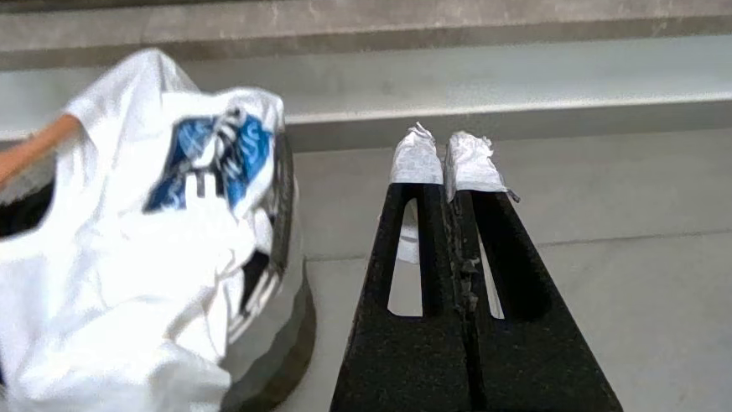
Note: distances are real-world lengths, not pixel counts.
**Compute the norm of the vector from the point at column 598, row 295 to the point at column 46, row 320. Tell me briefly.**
About 72.6cm.

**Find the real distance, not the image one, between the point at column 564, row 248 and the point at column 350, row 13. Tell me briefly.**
About 51.6cm apart.

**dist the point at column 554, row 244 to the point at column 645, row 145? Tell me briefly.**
30.3cm

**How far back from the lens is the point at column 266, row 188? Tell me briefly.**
That's 55.8cm.

